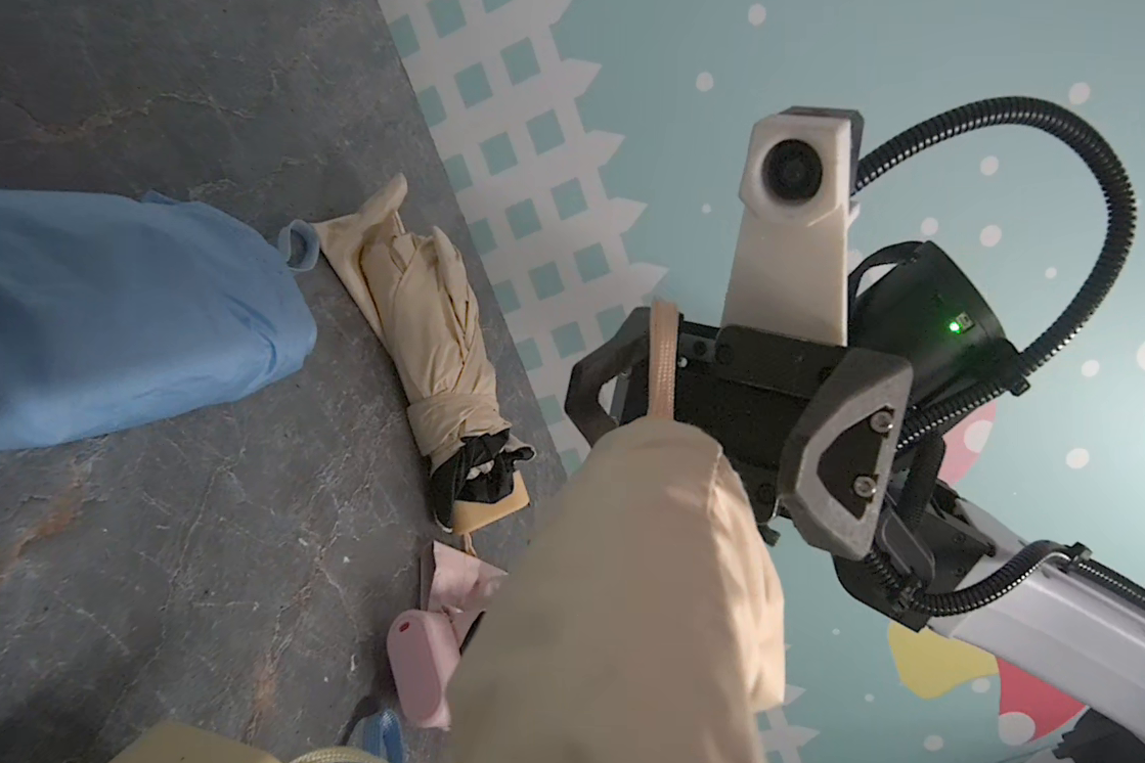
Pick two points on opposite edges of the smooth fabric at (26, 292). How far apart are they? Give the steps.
Real size ≈ 6.5 cm
Opposite edges: (26, 191), (26, 447)
Apparent size = 447 − 191 = 256 px
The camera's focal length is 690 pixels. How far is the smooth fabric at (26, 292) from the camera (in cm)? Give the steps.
Depth = focal length × real size ÷ apparent size = 690 × 6.5 ÷ 256 = 17.5 cm
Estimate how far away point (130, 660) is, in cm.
22.6
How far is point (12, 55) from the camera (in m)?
0.25
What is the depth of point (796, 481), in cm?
22.0
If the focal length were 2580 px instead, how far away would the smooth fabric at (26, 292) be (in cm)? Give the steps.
Depth = focal length × real size ÷ apparent size = 2580 × 6.5 ÷ 256 = 65.5 cm
